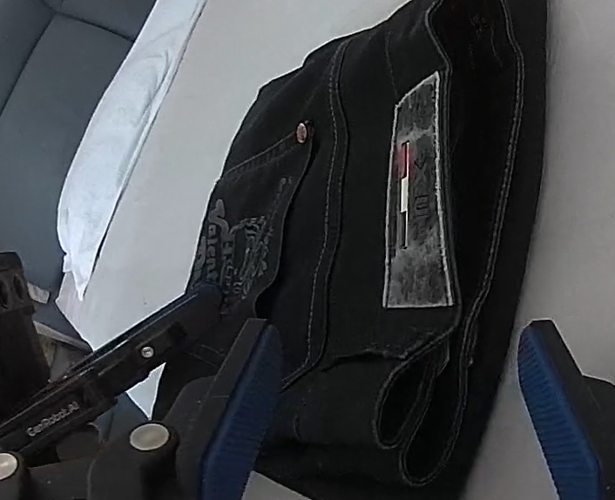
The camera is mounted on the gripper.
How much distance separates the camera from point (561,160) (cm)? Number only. 18.6
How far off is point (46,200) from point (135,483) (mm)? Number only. 1683
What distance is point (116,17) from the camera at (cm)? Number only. 167.4
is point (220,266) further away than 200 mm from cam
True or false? True.
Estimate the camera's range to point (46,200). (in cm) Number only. 154.3
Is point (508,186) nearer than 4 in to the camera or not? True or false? False.
